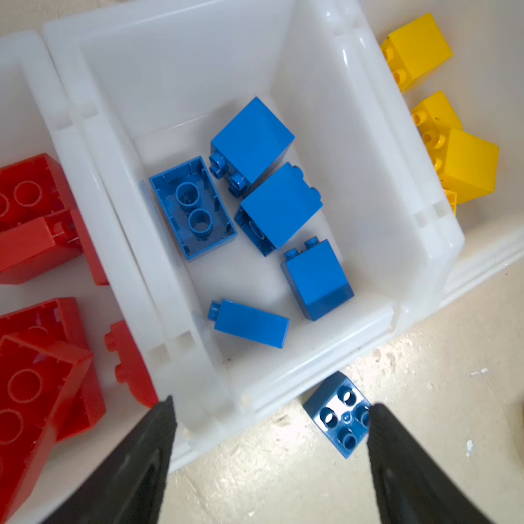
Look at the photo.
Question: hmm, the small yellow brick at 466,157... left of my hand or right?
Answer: Right

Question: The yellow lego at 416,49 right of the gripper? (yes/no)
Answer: Yes

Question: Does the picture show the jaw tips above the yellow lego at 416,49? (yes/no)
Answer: No

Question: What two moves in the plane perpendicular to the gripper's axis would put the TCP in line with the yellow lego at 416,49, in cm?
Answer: Right 10.0 cm and up 11.4 cm

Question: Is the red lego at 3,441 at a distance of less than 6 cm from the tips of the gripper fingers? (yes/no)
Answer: No

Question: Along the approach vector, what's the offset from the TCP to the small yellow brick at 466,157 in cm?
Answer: About 13.8 cm

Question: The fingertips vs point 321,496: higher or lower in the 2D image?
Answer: Higher

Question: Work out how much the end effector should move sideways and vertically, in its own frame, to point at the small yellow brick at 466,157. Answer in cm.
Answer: Right 13.1 cm and up 5.4 cm

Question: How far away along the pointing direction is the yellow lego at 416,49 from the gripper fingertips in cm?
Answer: About 17.2 cm

